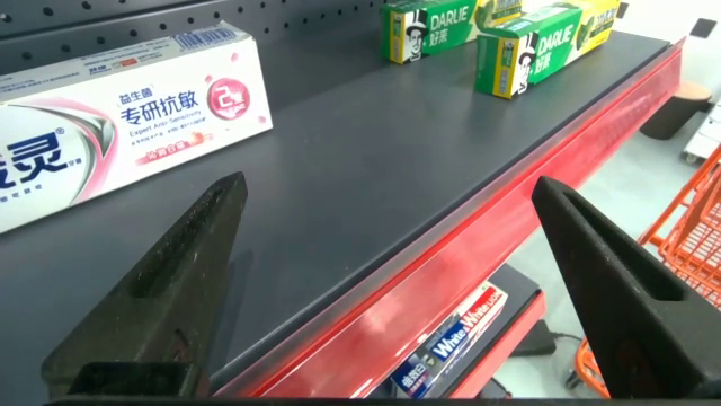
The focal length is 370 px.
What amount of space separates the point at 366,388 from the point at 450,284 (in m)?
0.072

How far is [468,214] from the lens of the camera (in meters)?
0.205

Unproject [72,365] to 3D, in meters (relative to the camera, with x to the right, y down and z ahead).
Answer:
(-0.051, 0.028, 0.064)

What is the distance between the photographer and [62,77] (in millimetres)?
201

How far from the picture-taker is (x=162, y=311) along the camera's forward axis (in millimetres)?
76

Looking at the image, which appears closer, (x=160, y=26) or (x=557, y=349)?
(x=160, y=26)

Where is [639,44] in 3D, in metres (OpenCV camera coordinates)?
(0.293, -0.171, 0.378)

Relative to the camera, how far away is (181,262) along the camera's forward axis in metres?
0.089

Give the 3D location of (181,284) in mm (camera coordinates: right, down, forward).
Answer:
(-40, 17, 83)

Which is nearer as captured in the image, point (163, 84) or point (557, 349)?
point (163, 84)

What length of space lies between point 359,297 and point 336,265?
19 millimetres

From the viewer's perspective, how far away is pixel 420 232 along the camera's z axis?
0.190m

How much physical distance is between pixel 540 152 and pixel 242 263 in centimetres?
19.5

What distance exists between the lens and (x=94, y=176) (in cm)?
21.4

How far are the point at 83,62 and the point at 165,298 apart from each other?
0.212m

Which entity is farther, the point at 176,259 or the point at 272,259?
the point at 272,259

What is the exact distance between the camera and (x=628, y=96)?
0.980 feet

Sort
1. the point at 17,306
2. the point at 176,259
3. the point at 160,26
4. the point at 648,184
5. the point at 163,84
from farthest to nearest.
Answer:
the point at 648,184 > the point at 160,26 > the point at 163,84 > the point at 17,306 > the point at 176,259

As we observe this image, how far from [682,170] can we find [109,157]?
2.252 metres

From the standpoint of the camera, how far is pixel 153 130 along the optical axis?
8.94 inches

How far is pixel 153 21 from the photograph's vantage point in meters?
0.322

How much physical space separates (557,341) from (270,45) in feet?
3.659

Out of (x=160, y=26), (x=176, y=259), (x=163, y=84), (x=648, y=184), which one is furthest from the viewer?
(x=648, y=184)
